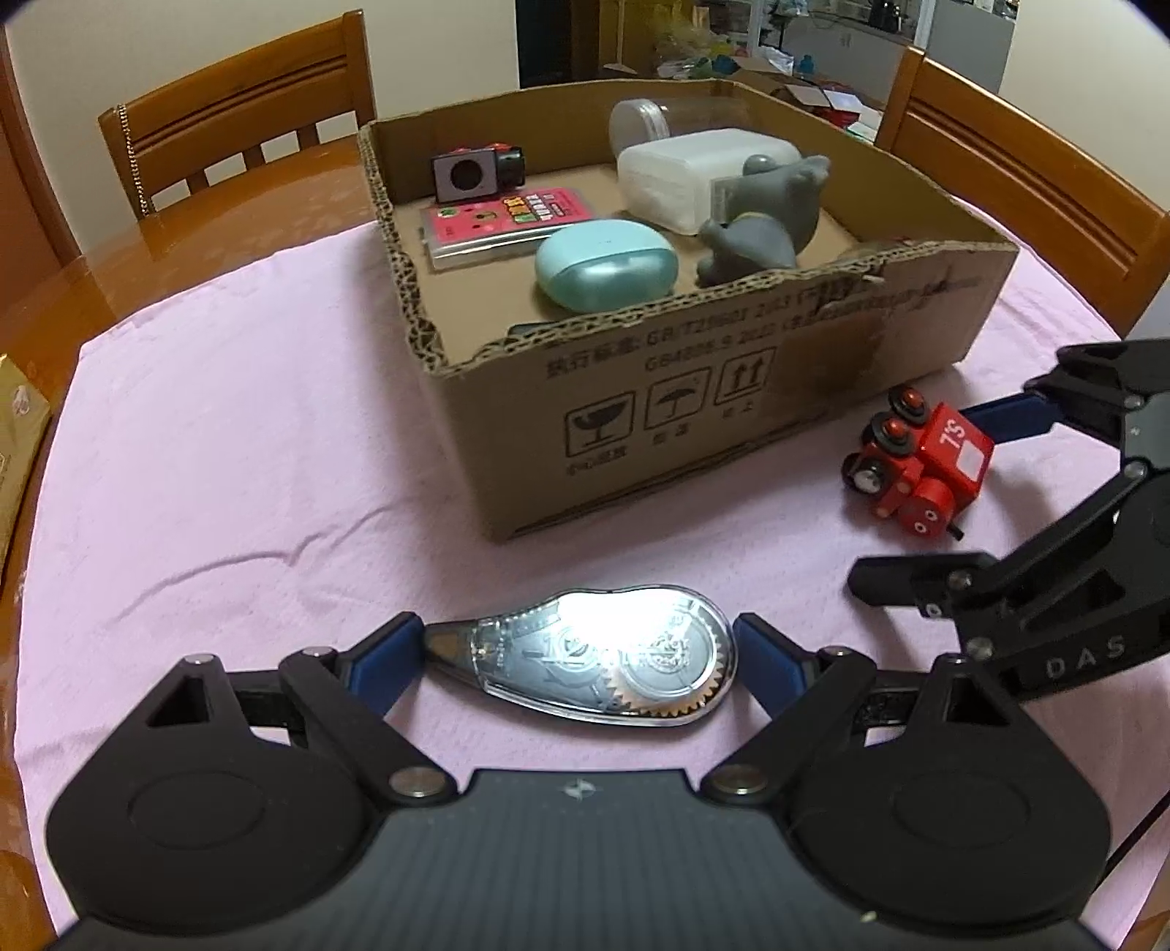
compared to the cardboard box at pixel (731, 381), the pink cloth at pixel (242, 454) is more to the left in this shot.
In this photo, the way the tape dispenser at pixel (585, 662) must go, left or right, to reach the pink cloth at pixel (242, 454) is left.
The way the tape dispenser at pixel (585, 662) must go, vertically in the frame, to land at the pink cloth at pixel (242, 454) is up.
